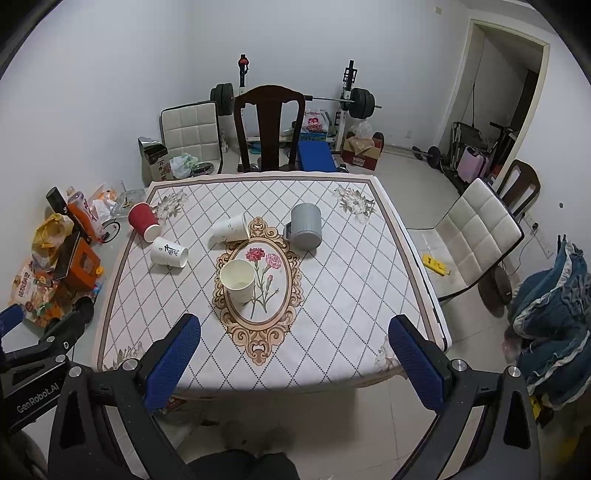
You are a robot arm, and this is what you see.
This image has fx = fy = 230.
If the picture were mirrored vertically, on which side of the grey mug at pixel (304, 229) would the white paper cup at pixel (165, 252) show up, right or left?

left

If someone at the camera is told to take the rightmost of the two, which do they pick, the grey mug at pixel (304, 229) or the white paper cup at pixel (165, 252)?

the grey mug

